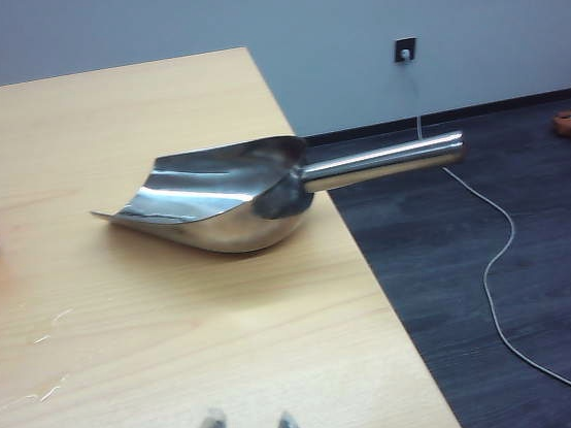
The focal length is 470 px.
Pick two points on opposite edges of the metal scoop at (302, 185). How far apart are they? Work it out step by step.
Physical span ≈ 25.0 cm
Edge pixels: (110, 221), (461, 157)
Span in the image = √((461 - 110)² + (221 - 157)²) = 357 px
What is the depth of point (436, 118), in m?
2.169
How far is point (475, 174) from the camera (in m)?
1.825
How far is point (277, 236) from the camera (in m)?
0.321
